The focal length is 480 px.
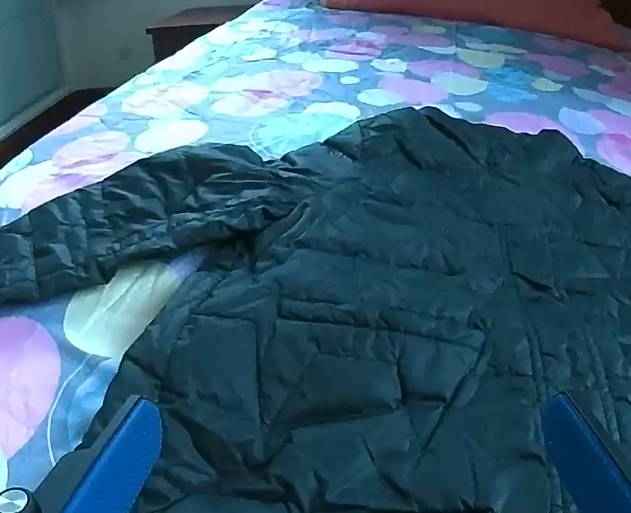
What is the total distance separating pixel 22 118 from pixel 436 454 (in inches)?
98.03

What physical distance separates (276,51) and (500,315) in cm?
80.3

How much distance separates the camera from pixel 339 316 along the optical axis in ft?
0.992

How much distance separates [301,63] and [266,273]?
0.642m

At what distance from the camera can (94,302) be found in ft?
1.188

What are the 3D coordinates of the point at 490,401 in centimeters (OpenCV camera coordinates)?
(10.1, 8.4, 25.4)

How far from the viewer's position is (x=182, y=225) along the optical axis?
38.7 centimetres

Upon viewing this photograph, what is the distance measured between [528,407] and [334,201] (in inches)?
9.57

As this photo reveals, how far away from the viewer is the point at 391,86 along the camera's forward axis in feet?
2.443

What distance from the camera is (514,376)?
266 mm

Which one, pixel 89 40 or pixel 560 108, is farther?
pixel 89 40

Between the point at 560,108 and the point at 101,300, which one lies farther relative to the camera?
the point at 560,108

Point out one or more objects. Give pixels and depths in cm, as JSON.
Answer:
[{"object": "bed", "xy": [427, 75], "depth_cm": 79.6}]

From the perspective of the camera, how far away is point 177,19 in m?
1.746

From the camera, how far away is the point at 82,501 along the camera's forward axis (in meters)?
0.071

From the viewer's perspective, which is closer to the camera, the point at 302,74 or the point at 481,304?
the point at 481,304

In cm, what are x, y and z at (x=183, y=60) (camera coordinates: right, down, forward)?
(-27.9, -40.4, 90.2)

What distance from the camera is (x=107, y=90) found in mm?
2251
